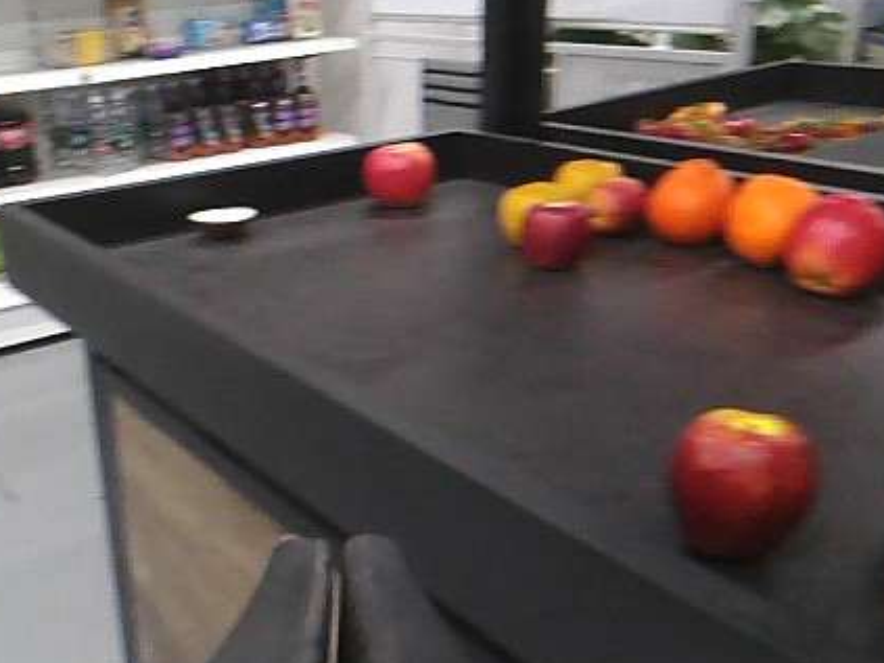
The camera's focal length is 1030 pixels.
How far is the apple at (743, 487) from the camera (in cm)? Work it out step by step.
Actual span ≈ 8.0 cm
Edges: (743, 410), (743, 559)
Span in pixels = 559 − 410 = 149 px
Distance = focal length × actual span / span in pixels = 1030 × 8.0 / 149 = 55.3 cm
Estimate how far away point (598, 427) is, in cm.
74.9
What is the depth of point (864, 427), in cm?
72.8
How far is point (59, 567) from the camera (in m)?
1.88
